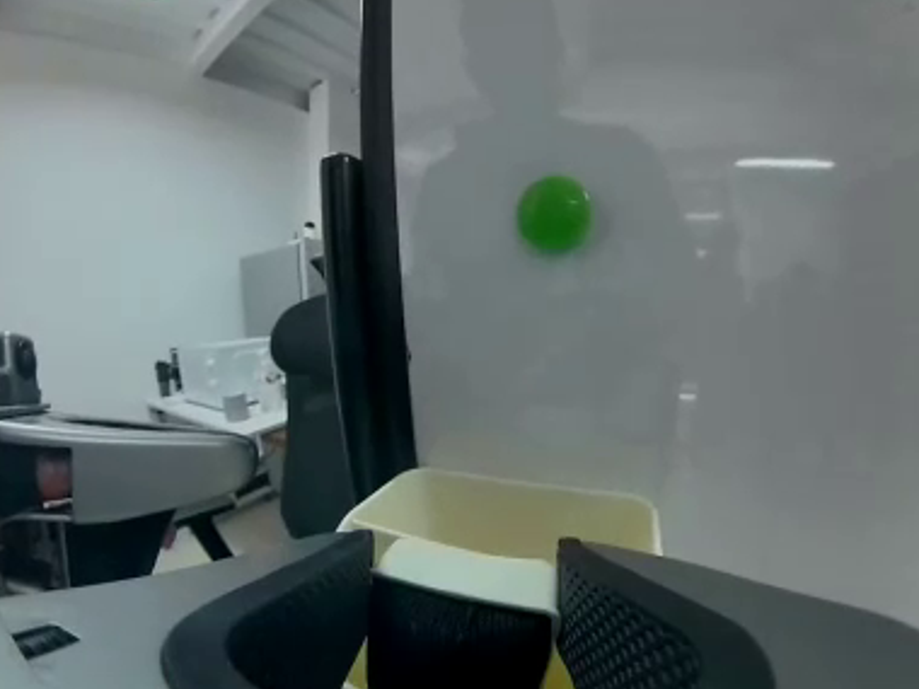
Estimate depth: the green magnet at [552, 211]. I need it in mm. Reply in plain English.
In this image, the depth of the green magnet at [552, 211] is roughly 140 mm.
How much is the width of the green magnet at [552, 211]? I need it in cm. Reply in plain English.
The real-world width of the green magnet at [552, 211] is close to 3.3 cm.
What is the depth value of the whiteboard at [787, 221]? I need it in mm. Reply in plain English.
Along the camera's viewing axis, the whiteboard at [787, 221] is 111 mm out.
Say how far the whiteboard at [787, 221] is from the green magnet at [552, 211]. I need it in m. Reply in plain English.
The distance from the whiteboard at [787, 221] to the green magnet at [552, 211] is 0.094 m.
